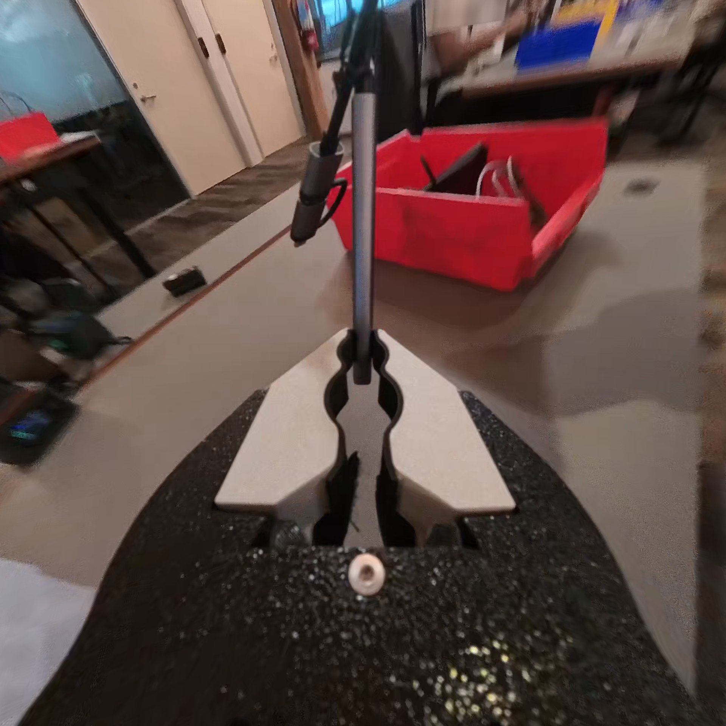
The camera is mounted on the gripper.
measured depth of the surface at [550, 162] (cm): 39.2
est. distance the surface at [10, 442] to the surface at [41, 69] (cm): 396.0
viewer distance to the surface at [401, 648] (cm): 4.2
